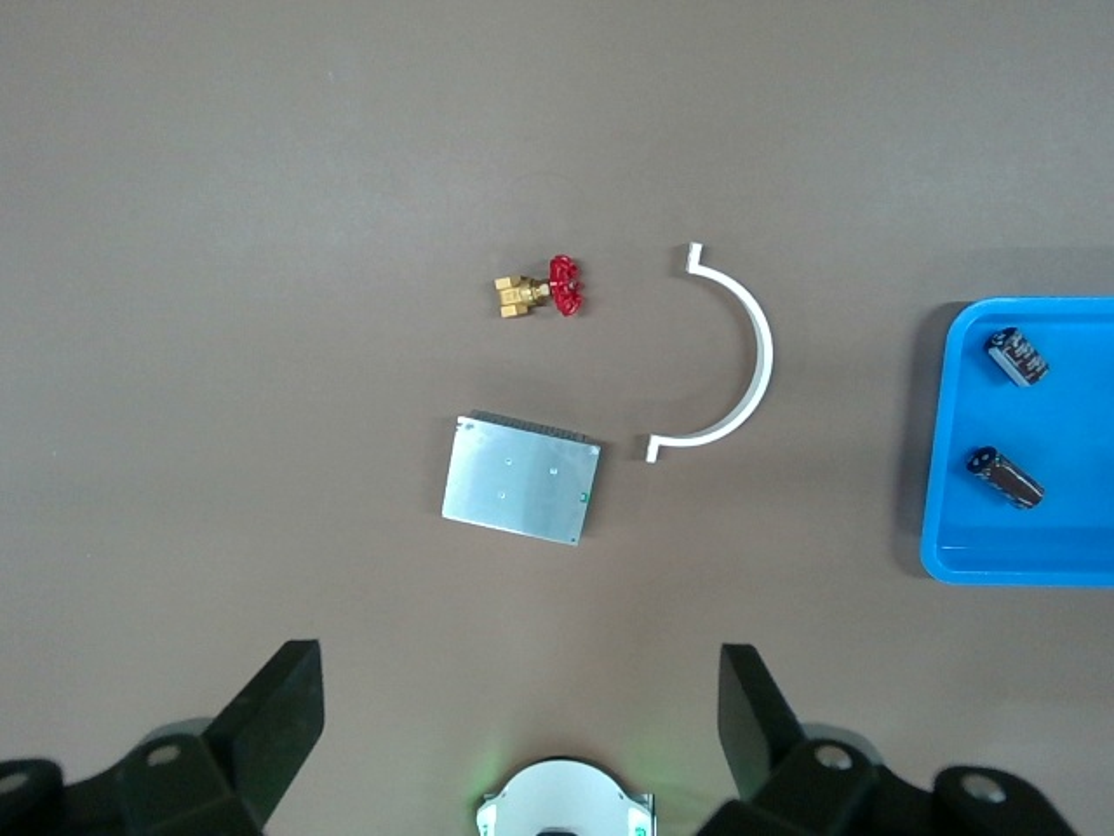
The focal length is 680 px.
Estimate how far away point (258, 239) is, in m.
0.61
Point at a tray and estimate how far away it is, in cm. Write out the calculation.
Location: (1053, 425)
Opposite edges: (1017, 298), (1017, 584)
Size in the image = 584 - 298 = 286 px
Actual size ~ 26.1 cm
Depth = focal length * actual size / size in the image = 680 * 26.1 / 286 = 62.1 cm
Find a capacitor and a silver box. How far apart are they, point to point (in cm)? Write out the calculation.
Capacitor: pixel (987, 462), depth ~ 60.2 cm
Silver box: pixel (519, 474), depth ~ 61.3 cm
Offset in the image plane ~ 42.1 cm
Depth offset = 61.3 - 60.2 = 1.1 cm
Straight-line distance = sqrt(offset in the image plane**2 + depth offset**2) = sqrt(42.1**2 + 1.1**2) = 42.1 cm
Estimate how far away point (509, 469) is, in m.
0.61
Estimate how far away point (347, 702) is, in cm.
72.2
